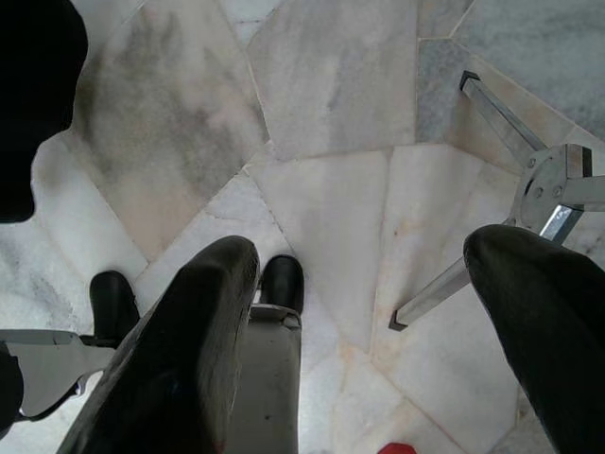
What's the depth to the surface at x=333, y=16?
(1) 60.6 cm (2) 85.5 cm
(1)
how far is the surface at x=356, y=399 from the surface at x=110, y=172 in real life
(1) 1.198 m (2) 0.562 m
(2)
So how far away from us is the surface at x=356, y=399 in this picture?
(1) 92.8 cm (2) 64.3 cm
(2)
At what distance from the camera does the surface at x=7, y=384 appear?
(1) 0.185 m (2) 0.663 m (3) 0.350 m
(3)
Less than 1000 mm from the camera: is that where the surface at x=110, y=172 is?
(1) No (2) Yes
(2)
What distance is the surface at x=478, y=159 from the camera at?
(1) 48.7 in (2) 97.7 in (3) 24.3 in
(3)
